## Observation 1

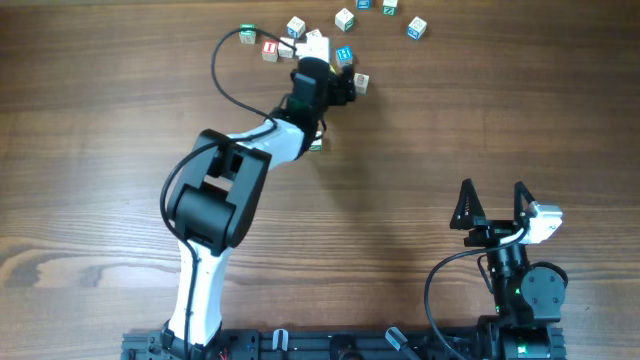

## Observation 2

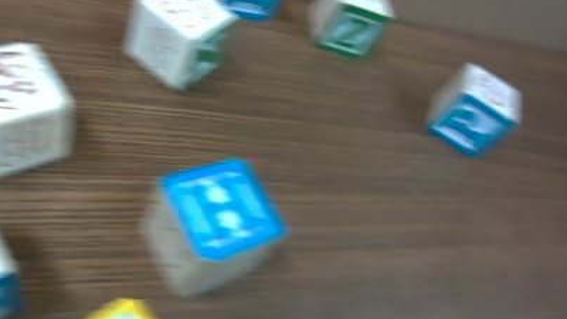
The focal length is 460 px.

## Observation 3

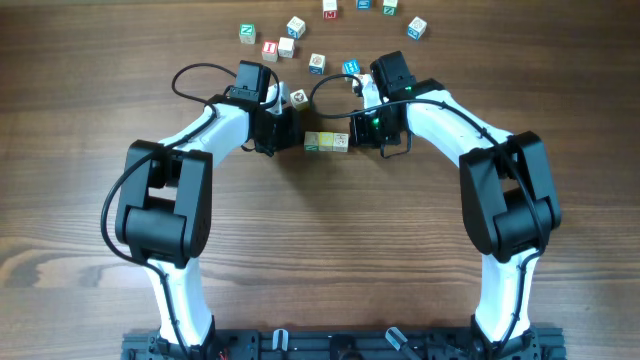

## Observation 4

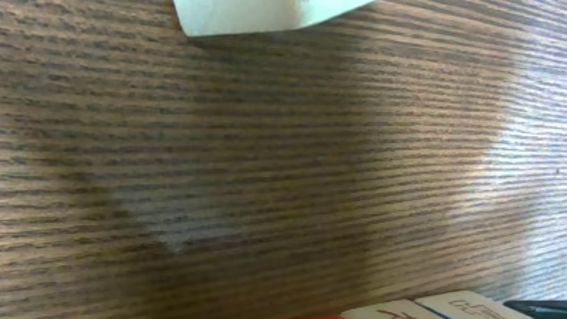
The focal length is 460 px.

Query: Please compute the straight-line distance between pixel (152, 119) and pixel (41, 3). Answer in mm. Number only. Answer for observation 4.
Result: 24
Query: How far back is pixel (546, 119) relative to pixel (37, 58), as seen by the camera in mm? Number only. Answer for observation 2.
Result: 189
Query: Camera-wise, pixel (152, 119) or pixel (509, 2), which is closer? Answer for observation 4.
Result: pixel (152, 119)
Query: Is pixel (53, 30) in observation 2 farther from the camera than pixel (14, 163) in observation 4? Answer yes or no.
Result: Yes.
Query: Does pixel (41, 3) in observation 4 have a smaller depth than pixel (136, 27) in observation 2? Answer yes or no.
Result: Yes.
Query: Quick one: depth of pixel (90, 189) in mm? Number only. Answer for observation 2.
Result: 157
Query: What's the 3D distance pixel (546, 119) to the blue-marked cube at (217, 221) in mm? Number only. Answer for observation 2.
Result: 279
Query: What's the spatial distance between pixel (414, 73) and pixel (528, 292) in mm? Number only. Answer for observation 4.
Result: 124
